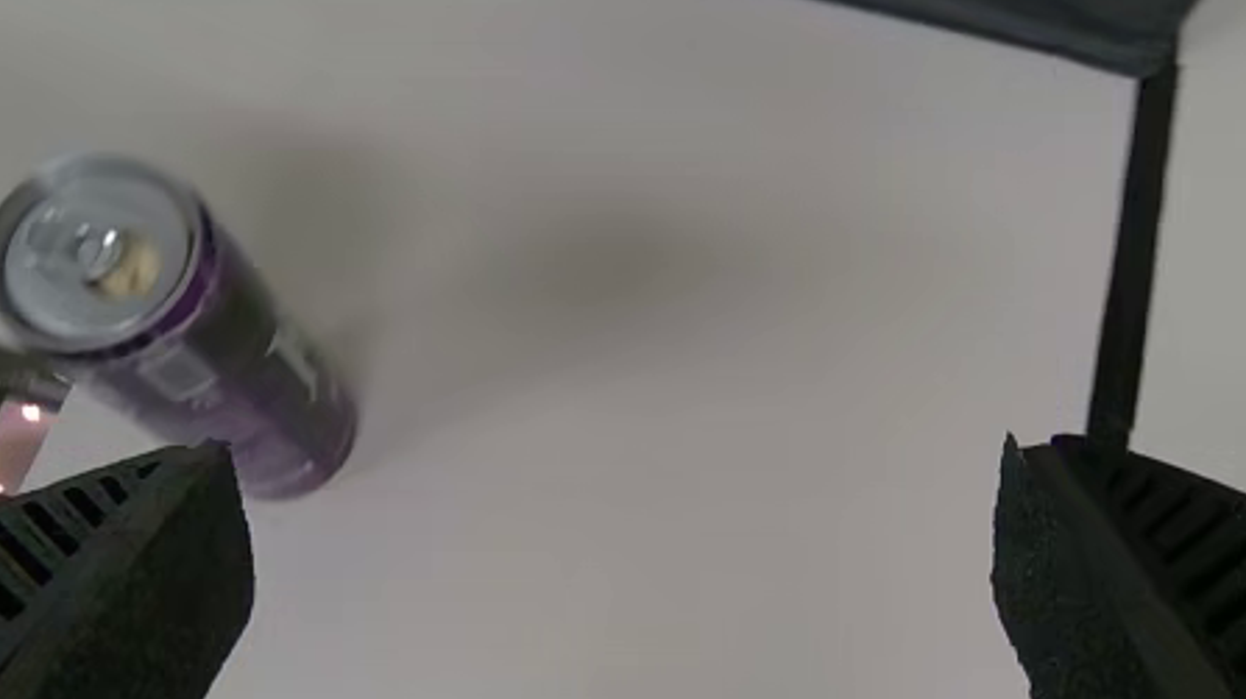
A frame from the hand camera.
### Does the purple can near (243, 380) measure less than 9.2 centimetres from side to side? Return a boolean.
True

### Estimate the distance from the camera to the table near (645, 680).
38.7 centimetres

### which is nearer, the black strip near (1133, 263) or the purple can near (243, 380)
The purple can

